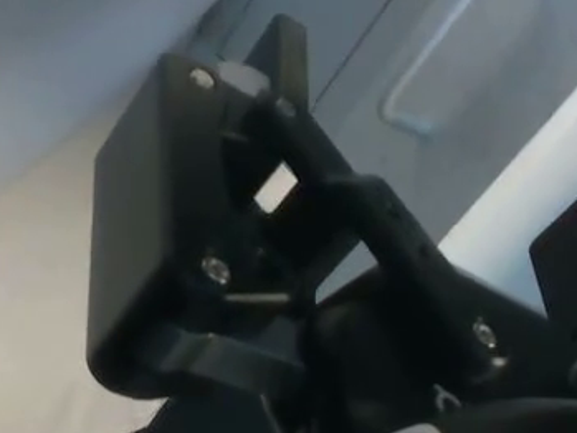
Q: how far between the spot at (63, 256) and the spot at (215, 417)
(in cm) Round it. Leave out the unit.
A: 58
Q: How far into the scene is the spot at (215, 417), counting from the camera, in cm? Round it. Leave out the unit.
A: 126
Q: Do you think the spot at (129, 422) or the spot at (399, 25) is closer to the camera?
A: spot at (399, 25)
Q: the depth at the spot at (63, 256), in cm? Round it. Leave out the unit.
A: 73
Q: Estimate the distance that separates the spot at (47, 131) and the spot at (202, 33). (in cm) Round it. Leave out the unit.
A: 12
